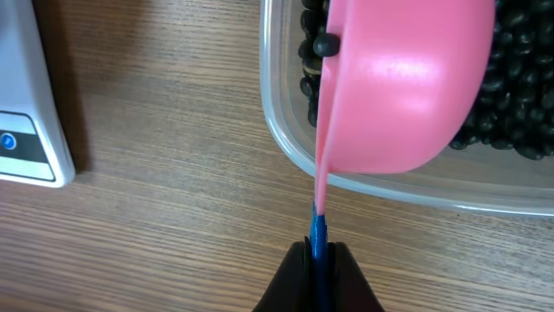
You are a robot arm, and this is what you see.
Do you need to move left to be aligned with the white scale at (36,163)?
=> yes
Please tell me the depth of the white scale as seen from the camera.
=> 236 millimeters
